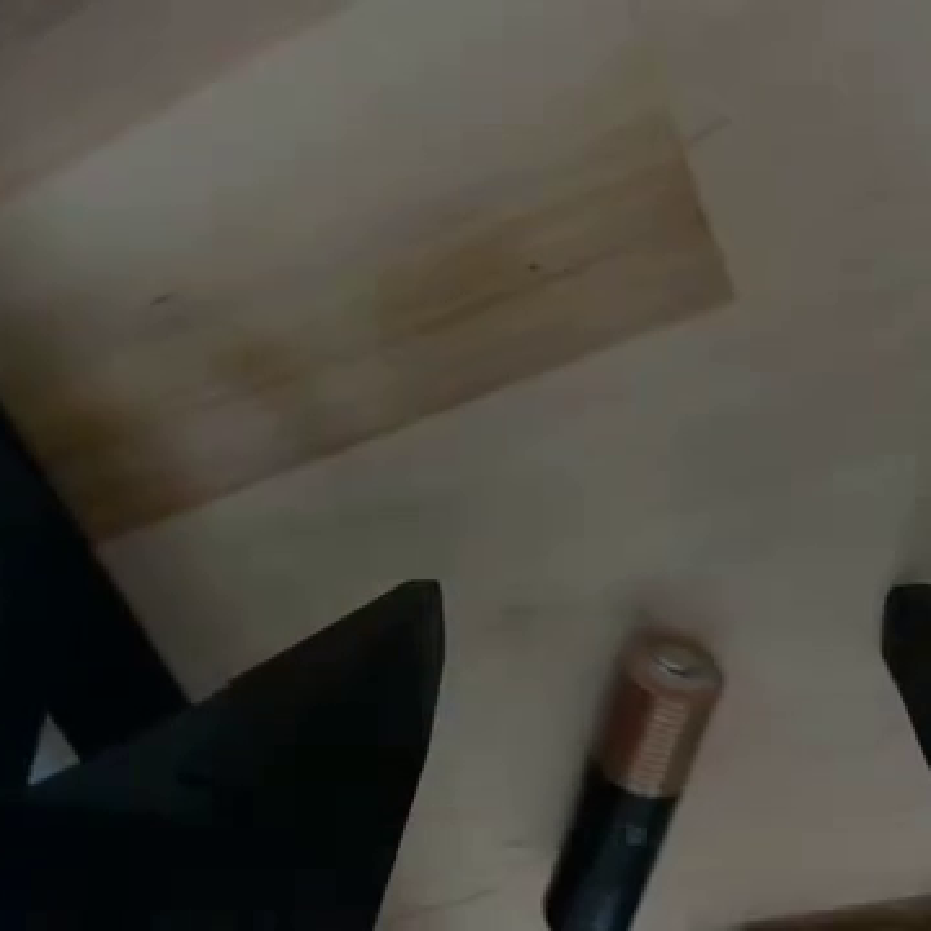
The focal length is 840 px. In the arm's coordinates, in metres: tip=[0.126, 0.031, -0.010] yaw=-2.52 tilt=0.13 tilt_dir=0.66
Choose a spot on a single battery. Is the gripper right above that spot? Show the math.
Single battery: pixel (637, 779)
Where the gripper would land: (668, 615)
Gap right in the picture ≈ -0.003 m
Gap up in the picture ≈ -0.025 m
Picture right, in the arm's axes = (cos(yaw), sin(yaw)) = (cos(-2.52), sin(-2.52)) = (-0.813, -0.582)
Picture up, in the arm's axes = (-sin(yaw), cos(yaw)) = (0.582, -0.813)
Move = gap right · picture right + gap up · picture up = -0.003 · (-0.813, -0.582) + (-0.025) · (0.582, -0.813) = (-0.012, 0.022) m
Goal = tip + move = (0.126, 0.031) + (-0.012, 0.022) = (0.114, 0.053) m
Distance to move = √((-0.012)² + 0.022²) = 0.025 m
Lined up (within 0.02 m)? 0.025 ≥ 0.02, so no
